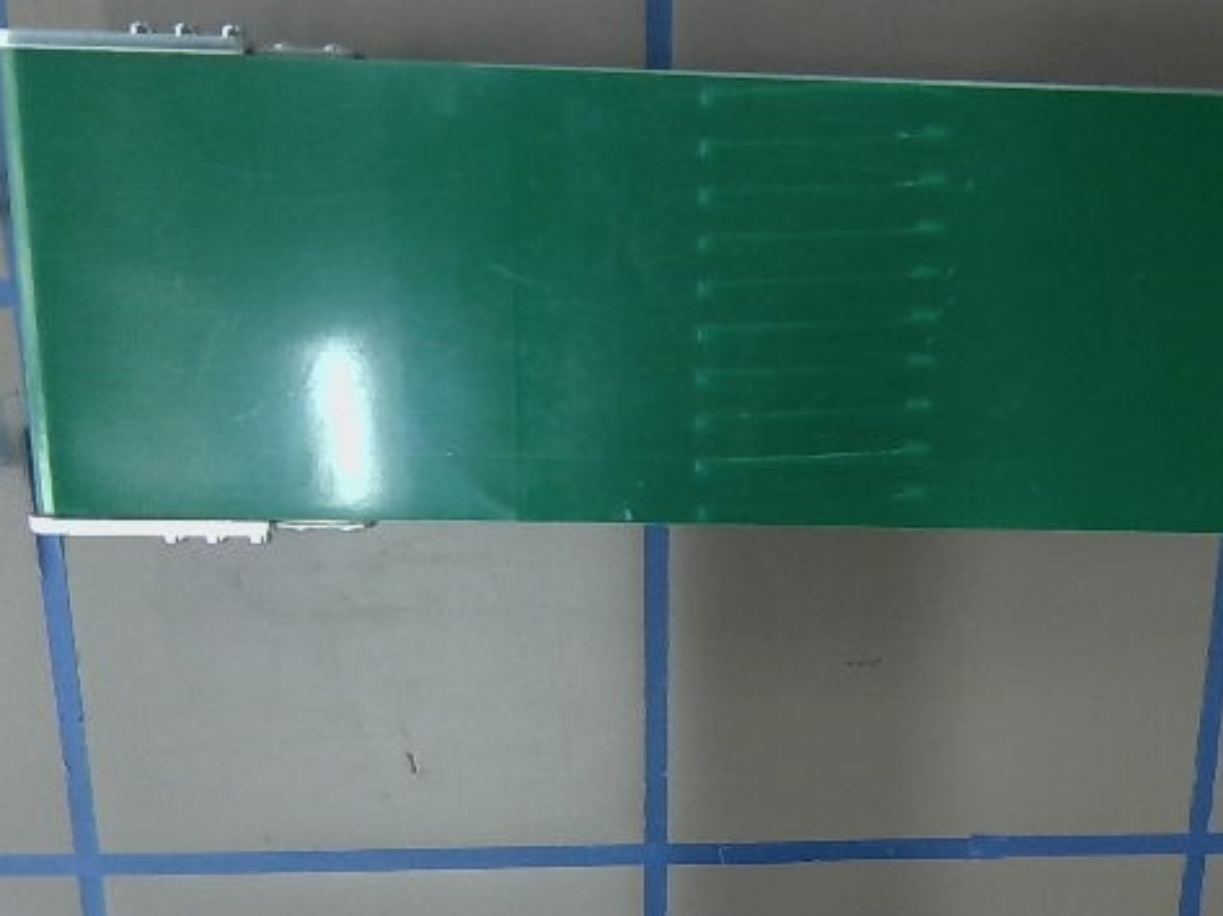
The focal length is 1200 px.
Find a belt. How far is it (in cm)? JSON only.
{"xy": [748, 293], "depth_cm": 40.5}
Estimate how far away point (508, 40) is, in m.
0.446
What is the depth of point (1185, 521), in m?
0.430
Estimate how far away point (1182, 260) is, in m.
0.411
